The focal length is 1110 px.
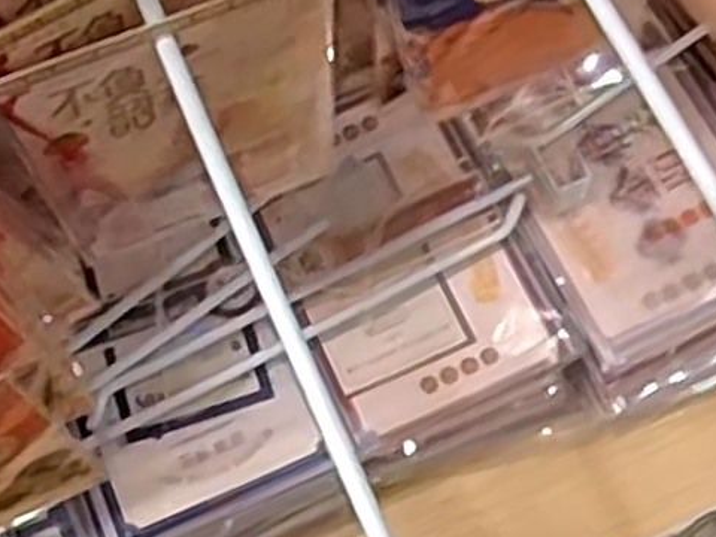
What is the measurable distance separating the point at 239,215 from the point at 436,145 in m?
0.292

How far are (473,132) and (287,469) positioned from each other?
0.196 m

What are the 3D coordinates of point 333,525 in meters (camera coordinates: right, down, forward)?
(-0.012, 0.126, 0.545)

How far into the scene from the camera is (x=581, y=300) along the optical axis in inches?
21.32

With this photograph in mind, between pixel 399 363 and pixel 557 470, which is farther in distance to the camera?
pixel 557 470

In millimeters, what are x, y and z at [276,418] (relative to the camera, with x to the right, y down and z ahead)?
(-38, 71, 524)

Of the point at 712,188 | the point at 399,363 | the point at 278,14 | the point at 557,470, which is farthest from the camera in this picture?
the point at 557,470

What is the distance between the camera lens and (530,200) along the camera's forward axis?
556 mm

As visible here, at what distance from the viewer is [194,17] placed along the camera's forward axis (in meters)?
0.307

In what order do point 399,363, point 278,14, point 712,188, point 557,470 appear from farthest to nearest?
point 557,470
point 399,363
point 278,14
point 712,188

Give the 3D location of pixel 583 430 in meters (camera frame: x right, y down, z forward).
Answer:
(0.122, 0.088, 0.606)

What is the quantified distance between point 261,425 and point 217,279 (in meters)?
0.078

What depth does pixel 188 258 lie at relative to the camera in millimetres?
546

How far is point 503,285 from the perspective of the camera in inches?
21.58

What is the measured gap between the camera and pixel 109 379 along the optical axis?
525mm

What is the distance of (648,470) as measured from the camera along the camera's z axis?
0.597 meters

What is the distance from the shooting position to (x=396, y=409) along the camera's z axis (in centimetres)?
53.4

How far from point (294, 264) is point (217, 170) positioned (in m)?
0.257

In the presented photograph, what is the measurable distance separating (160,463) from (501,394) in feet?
0.549

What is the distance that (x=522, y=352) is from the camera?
541 mm

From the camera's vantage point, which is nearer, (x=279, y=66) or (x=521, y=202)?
(x=279, y=66)

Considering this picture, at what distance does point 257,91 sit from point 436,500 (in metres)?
0.312

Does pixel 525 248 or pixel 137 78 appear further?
pixel 525 248
